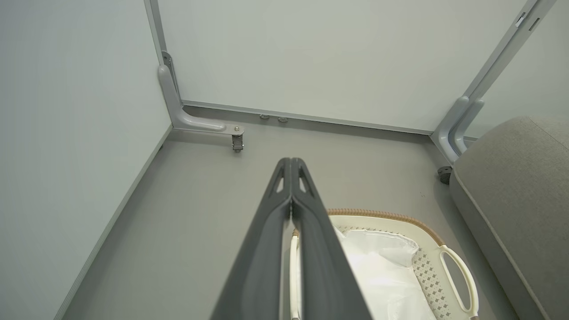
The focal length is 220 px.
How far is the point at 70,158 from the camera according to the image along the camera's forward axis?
30.7 centimetres

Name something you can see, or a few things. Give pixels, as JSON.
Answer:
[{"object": "basket", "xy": [448, 262]}]

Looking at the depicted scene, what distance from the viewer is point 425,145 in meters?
0.873

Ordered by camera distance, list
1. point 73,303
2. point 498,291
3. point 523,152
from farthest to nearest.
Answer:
point 498,291 → point 523,152 → point 73,303

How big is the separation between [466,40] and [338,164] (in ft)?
1.669

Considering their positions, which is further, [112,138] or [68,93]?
[112,138]

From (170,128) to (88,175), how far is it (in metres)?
0.301

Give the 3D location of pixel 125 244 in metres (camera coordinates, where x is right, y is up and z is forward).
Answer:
(-0.356, -0.203, 0.468)

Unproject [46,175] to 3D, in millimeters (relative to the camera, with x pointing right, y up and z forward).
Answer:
(-318, -30, 272)

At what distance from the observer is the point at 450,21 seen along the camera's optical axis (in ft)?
1.848

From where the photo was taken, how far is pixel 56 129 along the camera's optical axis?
10.95 inches

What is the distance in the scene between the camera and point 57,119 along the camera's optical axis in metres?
0.278

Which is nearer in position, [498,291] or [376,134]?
[498,291]

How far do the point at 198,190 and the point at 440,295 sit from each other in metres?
0.578

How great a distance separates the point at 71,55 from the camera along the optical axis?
0.940 ft

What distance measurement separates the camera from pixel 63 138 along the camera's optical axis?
292 millimetres

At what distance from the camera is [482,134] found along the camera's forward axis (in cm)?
83.1

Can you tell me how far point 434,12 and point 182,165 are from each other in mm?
807
